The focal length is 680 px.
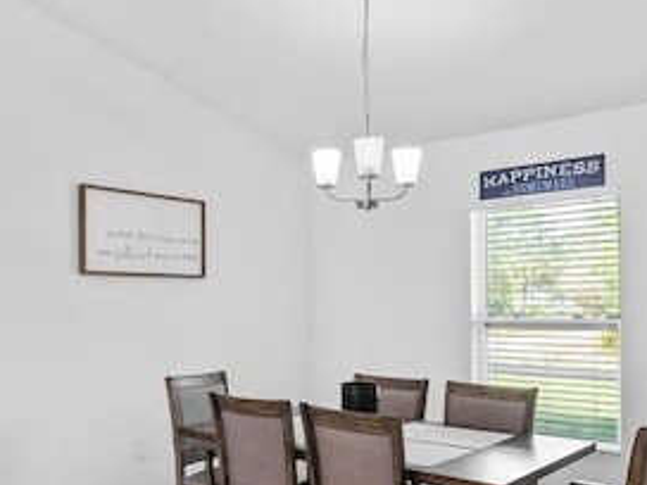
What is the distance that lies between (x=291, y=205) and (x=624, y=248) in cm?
231

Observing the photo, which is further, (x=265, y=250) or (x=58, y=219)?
(x=265, y=250)

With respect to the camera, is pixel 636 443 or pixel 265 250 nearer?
pixel 636 443

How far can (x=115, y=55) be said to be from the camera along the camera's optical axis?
411cm

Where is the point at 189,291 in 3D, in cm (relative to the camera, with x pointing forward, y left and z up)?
(439, 89, -33)

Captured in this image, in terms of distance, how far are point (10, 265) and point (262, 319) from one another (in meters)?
1.93

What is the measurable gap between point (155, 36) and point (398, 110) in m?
1.52

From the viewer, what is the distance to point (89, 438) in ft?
12.2

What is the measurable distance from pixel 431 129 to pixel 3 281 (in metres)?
2.78

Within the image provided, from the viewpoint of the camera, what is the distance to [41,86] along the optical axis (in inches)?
146

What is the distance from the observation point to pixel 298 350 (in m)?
5.20

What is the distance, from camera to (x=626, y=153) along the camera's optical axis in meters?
4.05

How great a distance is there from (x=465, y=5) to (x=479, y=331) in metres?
2.00

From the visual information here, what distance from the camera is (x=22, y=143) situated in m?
3.60

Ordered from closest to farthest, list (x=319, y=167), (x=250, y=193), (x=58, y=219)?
(x=319, y=167) < (x=58, y=219) < (x=250, y=193)

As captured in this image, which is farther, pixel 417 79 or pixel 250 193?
pixel 250 193

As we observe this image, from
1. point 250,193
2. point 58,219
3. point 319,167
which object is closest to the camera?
point 319,167

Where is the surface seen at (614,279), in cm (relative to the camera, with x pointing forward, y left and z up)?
(401, -161, -23)

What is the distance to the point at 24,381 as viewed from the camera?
3.46m

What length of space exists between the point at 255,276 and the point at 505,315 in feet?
5.62

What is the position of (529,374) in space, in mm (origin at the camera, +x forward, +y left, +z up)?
(4254, -1243, -829)

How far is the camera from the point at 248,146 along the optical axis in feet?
16.2

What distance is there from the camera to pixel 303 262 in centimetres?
532
